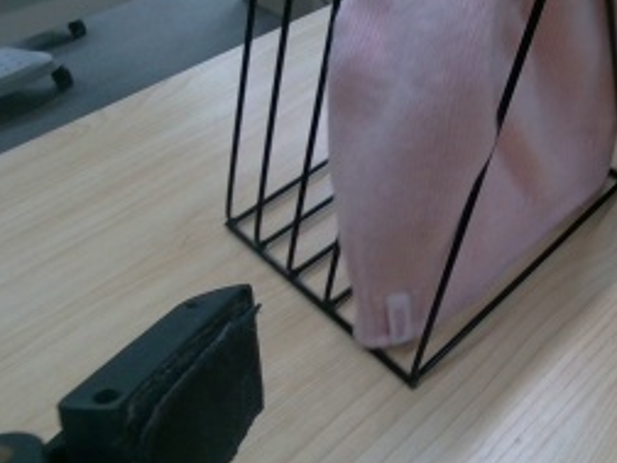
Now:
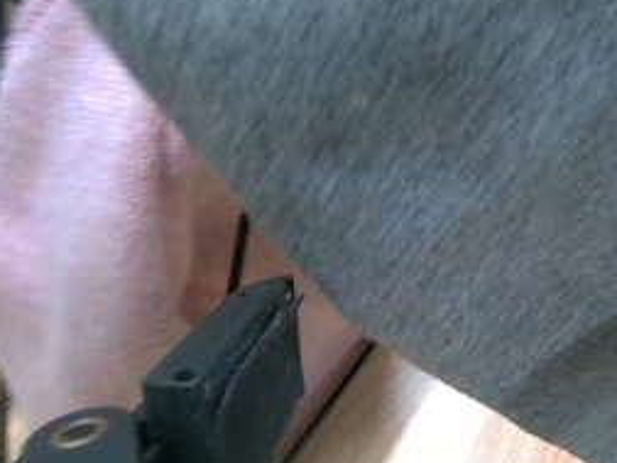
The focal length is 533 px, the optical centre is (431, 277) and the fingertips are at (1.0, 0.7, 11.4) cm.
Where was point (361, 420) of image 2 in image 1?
[561, 283]
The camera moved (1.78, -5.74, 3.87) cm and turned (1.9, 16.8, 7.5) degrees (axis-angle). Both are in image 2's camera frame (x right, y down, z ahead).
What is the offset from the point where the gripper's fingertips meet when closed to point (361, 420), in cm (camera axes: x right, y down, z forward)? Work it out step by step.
Match in image 1: (561, 283)
Lens distortion: small
Without the rotation = (561, 283) rotated by (-1.9, -16.8, -7.5) degrees = (403, 294)
Shift in y = 294 − 420 = -126 px
Pixels from centre = 294 − 277 = 17 px
Depth = (focal length × move down − pixels from centre × move ahead) / shift = (533 × (-5.74) − 17 × 3.87) / (-126) = (-3059.42 − 65.79) / (-126) = -3125.21 / (-126) = 24.8 cm
Right of the camera = (x − centre x) × depth / focal length = (361 − 431) × 24.8 / 533 = -3.3 cm
Down from the camera = (y − centre y) × depth / focal length = (420 − 277) × 24.8 / 533 = 6.7 cm
Offset = (right, down, depth) − fingertips = (-3.3, 6.7, 24.8) − (1.0, 0.7, 11.4) = (-4.3, 6.0, 13.4) cm
Is that point where the fingertips would close? no
